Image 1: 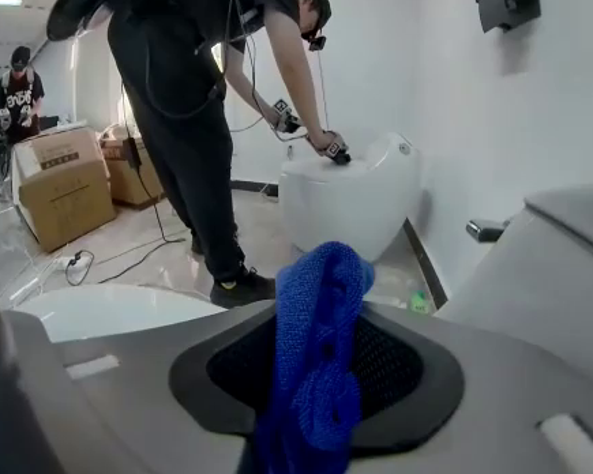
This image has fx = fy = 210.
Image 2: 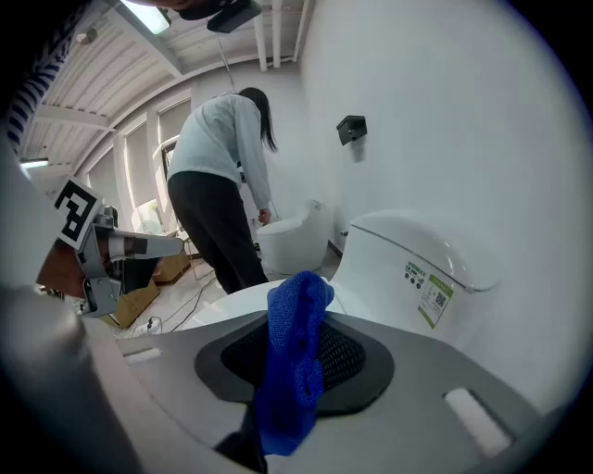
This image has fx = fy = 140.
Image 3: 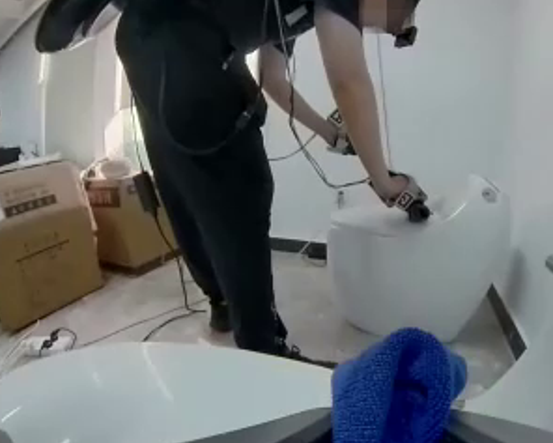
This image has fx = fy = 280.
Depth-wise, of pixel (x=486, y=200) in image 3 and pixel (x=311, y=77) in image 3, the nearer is pixel (x=486, y=200) in image 3.
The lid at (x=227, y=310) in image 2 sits 36.4 centimeters from the camera.
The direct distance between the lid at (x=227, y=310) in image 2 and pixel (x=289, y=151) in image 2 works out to 178.2 centimeters.
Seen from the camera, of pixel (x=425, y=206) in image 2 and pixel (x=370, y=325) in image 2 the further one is pixel (x=425, y=206) in image 2.
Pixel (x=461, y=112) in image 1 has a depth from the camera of 55.2 centimeters.
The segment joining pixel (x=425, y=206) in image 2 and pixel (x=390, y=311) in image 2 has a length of 43.7 centimeters.
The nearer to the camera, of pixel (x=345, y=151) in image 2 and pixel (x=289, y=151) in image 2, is pixel (x=345, y=151) in image 2.
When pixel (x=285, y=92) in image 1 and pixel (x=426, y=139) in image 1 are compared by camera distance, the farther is pixel (x=285, y=92) in image 1.
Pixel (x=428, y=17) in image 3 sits 127.3 centimeters from the camera.
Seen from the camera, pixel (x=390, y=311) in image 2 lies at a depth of 24.7 centimeters.
